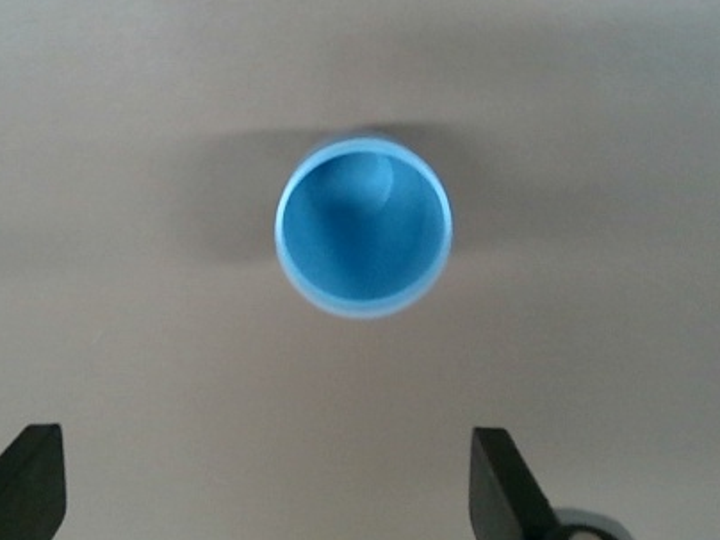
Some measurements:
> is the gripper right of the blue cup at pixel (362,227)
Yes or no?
No
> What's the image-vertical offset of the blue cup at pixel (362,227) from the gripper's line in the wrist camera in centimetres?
3.1 centimeters up
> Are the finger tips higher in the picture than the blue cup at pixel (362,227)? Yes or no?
No
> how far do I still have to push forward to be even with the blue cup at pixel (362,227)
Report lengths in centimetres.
23.3 centimeters
